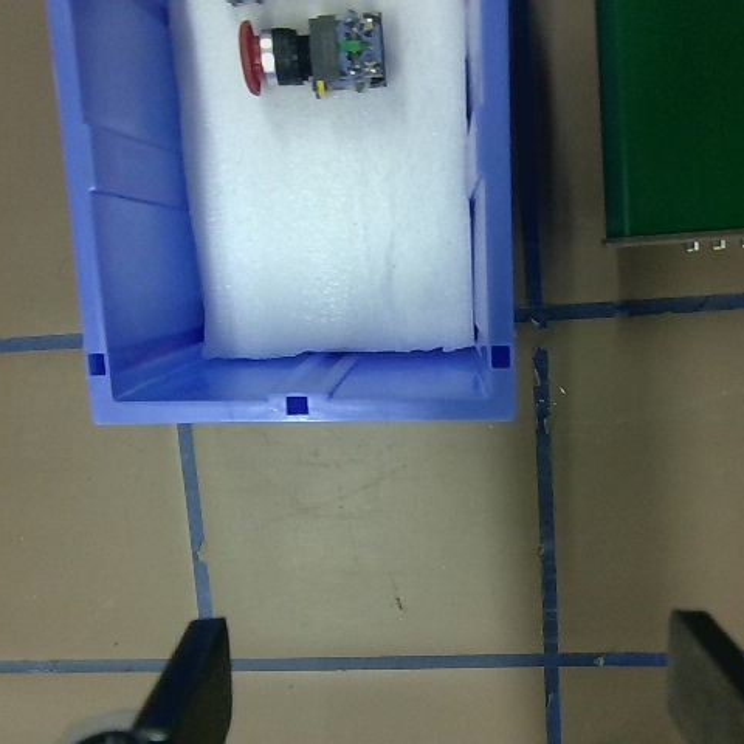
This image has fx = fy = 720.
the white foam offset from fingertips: left 4.9 cm; up 12.7 cm; forward 28.0 cm
